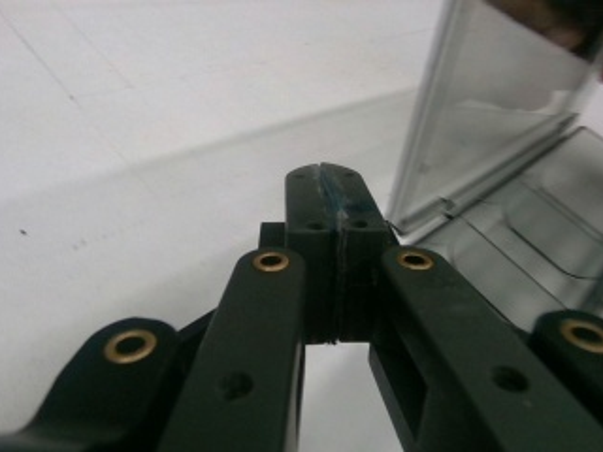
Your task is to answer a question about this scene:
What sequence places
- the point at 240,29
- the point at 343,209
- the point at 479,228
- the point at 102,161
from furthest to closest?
1. the point at 240,29
2. the point at 479,228
3. the point at 102,161
4. the point at 343,209

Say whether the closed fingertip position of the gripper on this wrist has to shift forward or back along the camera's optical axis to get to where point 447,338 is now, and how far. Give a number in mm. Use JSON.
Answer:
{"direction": "back", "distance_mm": 49}

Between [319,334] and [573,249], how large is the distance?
210 millimetres

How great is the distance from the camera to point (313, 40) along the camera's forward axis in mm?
313

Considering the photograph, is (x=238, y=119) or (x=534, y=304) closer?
(x=534, y=304)

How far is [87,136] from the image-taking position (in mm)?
183

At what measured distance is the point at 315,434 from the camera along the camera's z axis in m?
0.13

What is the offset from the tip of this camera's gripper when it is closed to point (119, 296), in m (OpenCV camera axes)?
(-0.066, 0.029, 0.032)

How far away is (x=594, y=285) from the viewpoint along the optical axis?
217 millimetres

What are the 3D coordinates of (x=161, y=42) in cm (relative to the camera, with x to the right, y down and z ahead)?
(-8.6, -11.3, 25.0)

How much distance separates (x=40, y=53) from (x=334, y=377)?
0.22 meters

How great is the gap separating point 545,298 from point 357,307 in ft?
0.52

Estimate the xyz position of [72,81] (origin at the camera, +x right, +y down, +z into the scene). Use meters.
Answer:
(-0.115, -0.072, 0.203)

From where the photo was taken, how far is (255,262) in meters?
0.08

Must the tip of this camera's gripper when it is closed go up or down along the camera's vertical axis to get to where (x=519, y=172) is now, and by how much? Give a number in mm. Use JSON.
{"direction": "up", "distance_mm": 20}

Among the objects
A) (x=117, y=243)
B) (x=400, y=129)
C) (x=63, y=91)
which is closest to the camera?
(x=117, y=243)

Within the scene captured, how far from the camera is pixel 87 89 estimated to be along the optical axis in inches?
8.00

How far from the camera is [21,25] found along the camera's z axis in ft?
0.72

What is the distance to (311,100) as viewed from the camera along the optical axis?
0.837ft

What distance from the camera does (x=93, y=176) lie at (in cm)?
16.9

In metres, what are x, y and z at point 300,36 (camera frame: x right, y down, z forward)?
(-0.001, -0.144, 0.309)

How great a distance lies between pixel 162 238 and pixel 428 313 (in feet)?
0.40

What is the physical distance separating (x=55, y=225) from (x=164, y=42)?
0.15 metres

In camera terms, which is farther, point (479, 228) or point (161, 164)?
point (479, 228)

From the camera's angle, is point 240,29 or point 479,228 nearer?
point 479,228

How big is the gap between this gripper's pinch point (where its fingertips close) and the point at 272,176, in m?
0.10

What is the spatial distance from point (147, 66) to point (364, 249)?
0.20m
